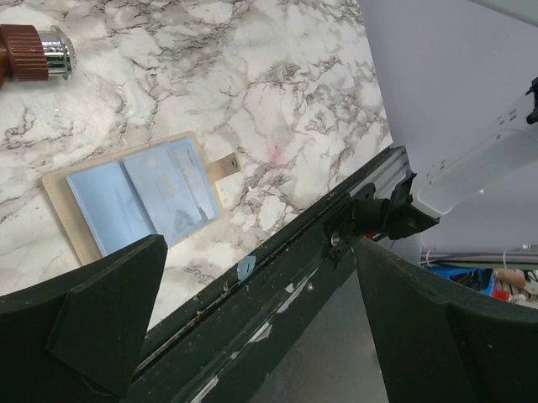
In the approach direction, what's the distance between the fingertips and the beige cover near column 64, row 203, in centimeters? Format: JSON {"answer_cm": 9.1}
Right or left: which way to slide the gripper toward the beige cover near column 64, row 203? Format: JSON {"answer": "left"}
